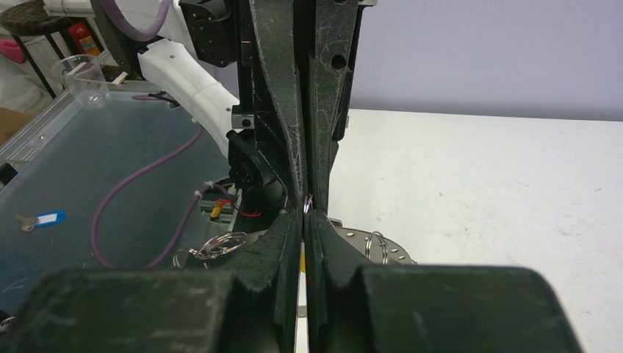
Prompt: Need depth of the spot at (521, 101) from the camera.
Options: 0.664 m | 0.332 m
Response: 0.664 m

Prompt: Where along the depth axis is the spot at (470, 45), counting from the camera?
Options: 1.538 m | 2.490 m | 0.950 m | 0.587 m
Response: 0.587 m

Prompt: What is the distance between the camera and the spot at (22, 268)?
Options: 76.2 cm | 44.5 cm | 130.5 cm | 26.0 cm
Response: 44.5 cm

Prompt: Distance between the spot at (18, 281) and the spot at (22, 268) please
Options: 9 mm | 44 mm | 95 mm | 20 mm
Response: 20 mm

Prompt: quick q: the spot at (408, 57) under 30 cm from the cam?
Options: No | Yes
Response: No

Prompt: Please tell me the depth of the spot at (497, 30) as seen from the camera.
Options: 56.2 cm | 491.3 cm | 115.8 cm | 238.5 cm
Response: 56.2 cm

